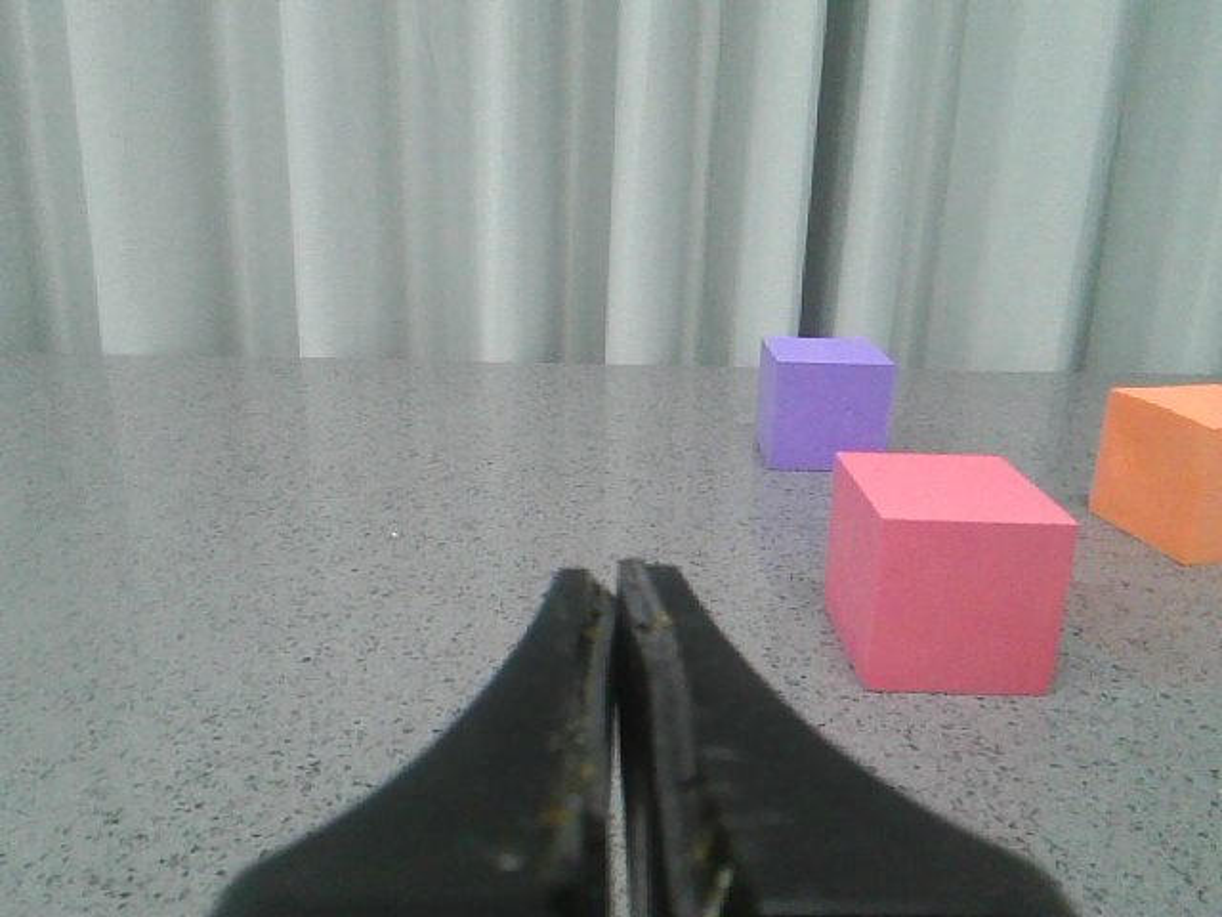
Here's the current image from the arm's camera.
Question: the red block near (948, 549), width
In mm, please.
Answer: 80 millimetres

Question: Determine whether the purple block near (825, 386) or the orange block near (1159, 447) is closer to the camera.
Answer: the orange block

Question: How far does the camera sit from the red block near (948, 549)? In mm, please.
Answer: 285 millimetres

